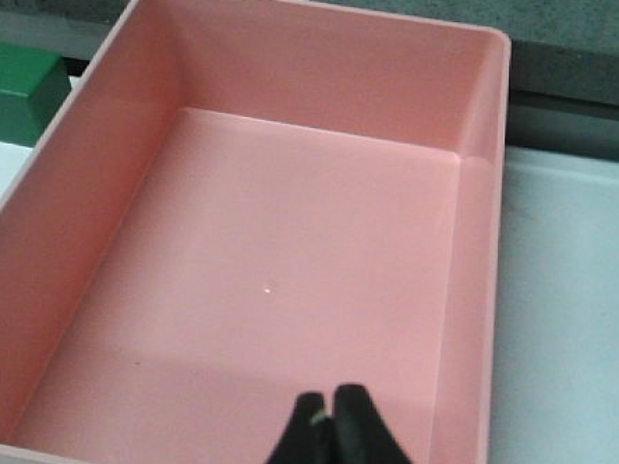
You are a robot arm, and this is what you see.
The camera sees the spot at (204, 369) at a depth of 388 mm.
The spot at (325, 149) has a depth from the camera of 505 mm.
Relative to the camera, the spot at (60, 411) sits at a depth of 369 mm.
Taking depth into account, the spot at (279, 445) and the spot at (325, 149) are 422 mm apart.
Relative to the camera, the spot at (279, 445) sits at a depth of 93 mm.
